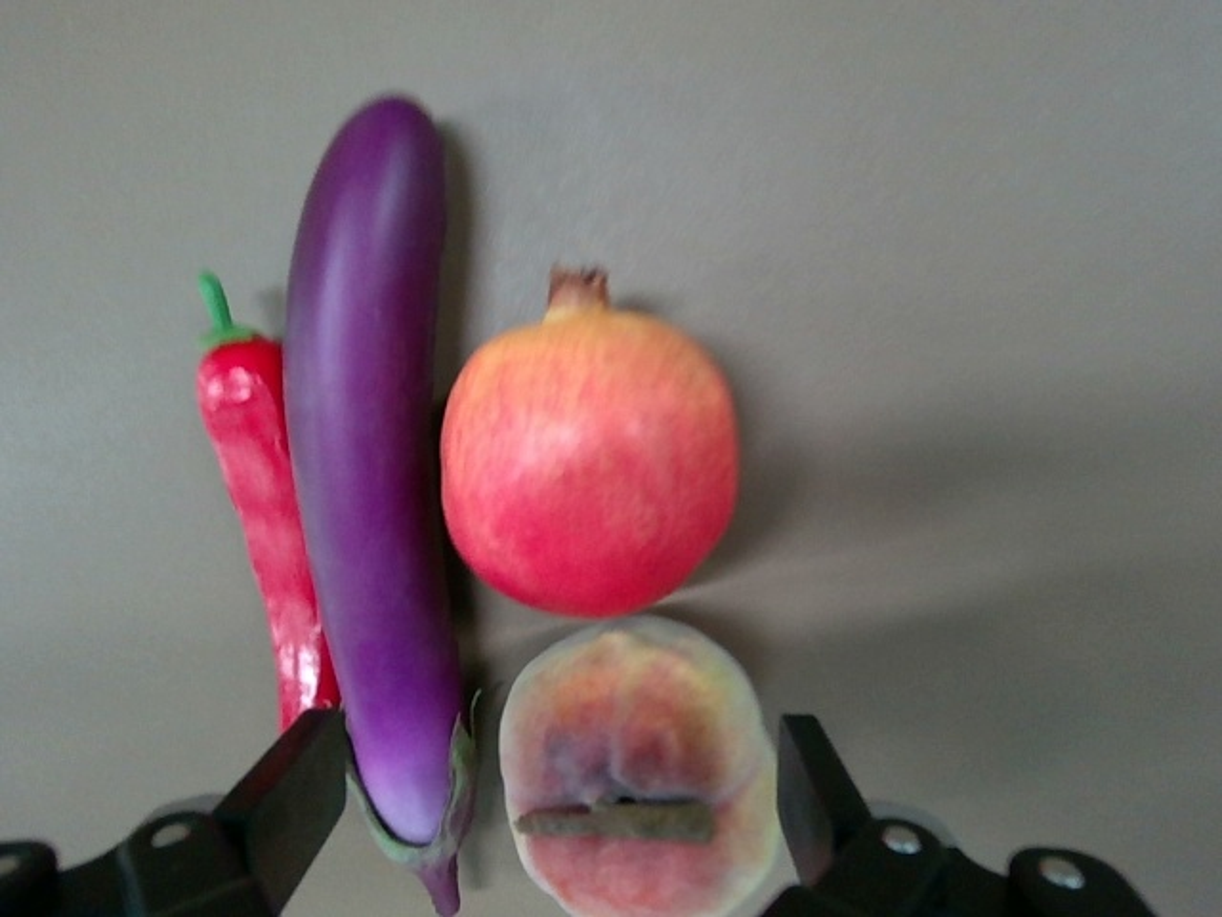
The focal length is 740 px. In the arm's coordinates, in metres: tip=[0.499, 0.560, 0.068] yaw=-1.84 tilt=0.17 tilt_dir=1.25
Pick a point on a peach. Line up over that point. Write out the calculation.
Peach: at (638, 759)
Where the gripper would land: (579, 704)
Offset right in the picture ≈ 0.015 m
Offset up in the picture ≈ -0.010 m
Picture right, in the arm's axes = (cos(yaw), sin(yaw)) = (cos(-1.84), sin(-1.84)) = (-0.266, -0.964)
Picture up, in the arm's axes = (-sin(yaw), cos(yaw)) = (0.964, -0.266)
Move = offset right * picture right + offset up * picture up = 0.015 * (-0.266, -0.964) + (-0.010) * (0.964, -0.266) = (-0.014, -0.012) m
Goal = tip + move = (0.499, 0.560) + (-0.014, -0.012) = (0.485, 0.548) m
Length of the move = sqrt((-0.014)^2 + (-0.012)^2) = 0.018 m
Lined up already (within 0.02 m)? 0.018 < 0.02, so yes
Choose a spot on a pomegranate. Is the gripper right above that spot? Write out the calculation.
Pomegranate: at (592, 430)
Where the gripper would land: (579, 704)
Offset right in the picture ≈ 0.007 m
Offset up in the picture ≈ 0.066 m
Picture right, in the arm's axes = (cos(yaw), sin(yaw)) = (cos(-1.84), sin(-1.84)) = (-0.266, -0.964)
Picture up, in the arm's axes = (-sin(yaw), cos(yaw)) = (0.964, -0.266)
Move = offset right * picture right + offset up * picture up = 0.007 * (-0.266, -0.964) + 0.066 * (0.964, -0.266) = (0.062, -0.024) m
Goal = tip + move = (0.499, 0.560) + (0.062, -0.024) = (0.561, 0.536) m
Length of the move = sqrt(0.062^2 + (-0.024)^2) = 0.066 m
Lined up (within 0.02 m)? 0.066 >= 0.02, so no
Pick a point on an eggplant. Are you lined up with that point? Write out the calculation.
Eggplant: at (371, 234)
Where the gripper would land: (579, 704)
Offset right in the picture ≈ -0.057 m
Offset up in the picture ≈ 0.116 m
Picture right, in the arm's axes = (cos(yaw), sin(yaw)) = (cos(-1.84), sin(-1.84)) = (-0.266, -0.964)
Picture up, in the arm's axes = (-sin(yaw), cos(yaw)) = (0.964, -0.266)
Move = offset right * picture right + offset up * picture up = -0.057 * (-0.266, -0.964) + 0.116 * (0.964, -0.266) = (0.127, 0.024) m
Goal = tip + move = (0.499, 0.560) + (0.127, 0.024) = (0.626, 0.584) m
Length of the move = sqrt(0.127^2 + 0.024^2) = 0.129 m
Lined up (within 0.02 m)? 0.129 >= 0.02, so no
